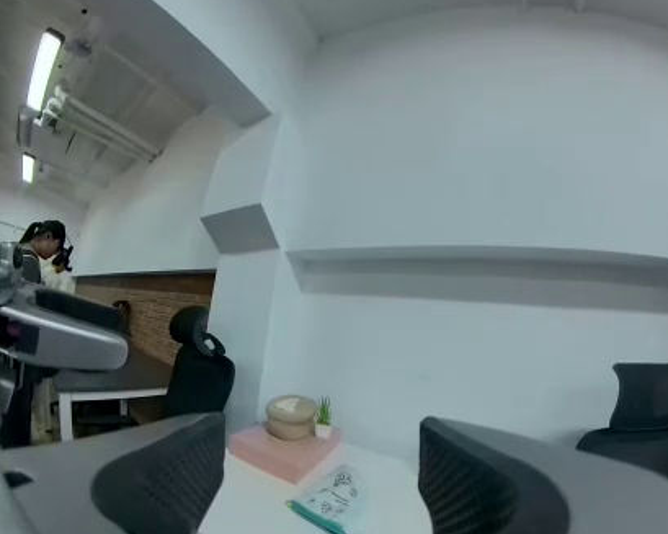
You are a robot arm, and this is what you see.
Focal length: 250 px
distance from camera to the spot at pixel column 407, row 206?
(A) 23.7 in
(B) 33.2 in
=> B
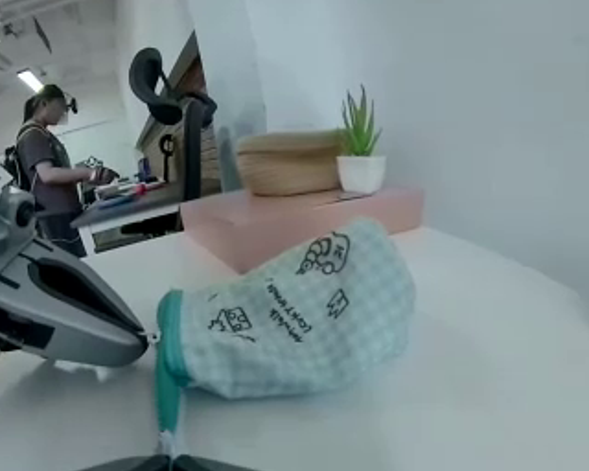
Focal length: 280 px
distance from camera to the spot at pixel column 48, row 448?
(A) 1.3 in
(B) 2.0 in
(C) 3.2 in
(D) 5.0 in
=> C
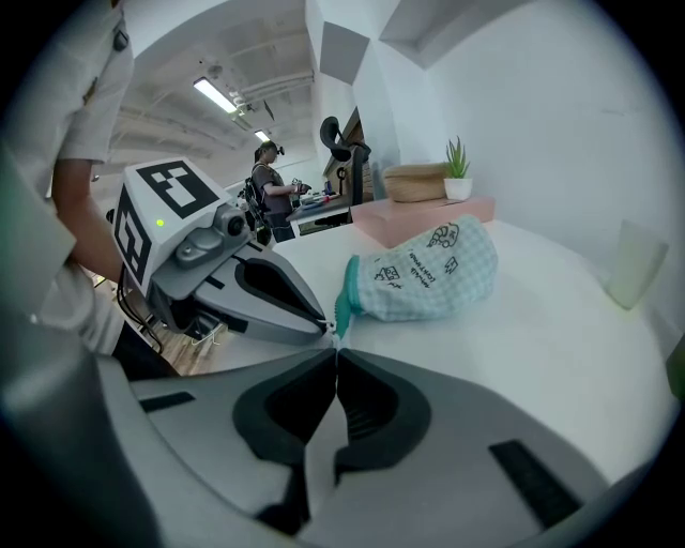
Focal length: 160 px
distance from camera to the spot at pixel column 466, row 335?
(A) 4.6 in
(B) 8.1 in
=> A
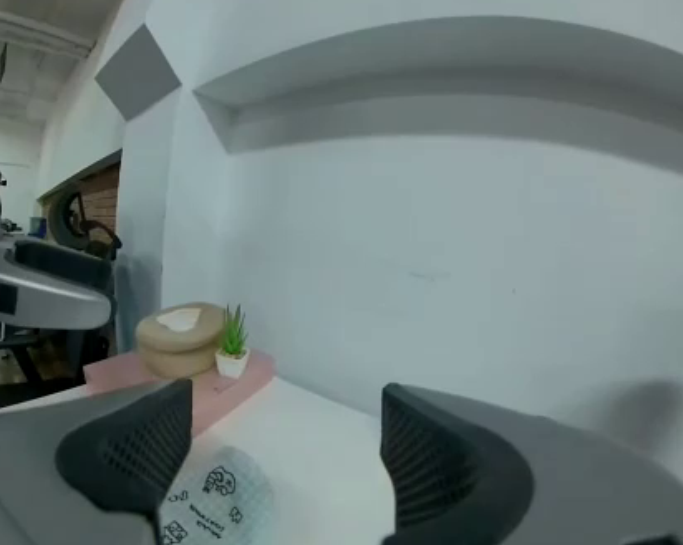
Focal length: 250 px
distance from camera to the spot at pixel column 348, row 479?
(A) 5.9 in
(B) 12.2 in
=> B
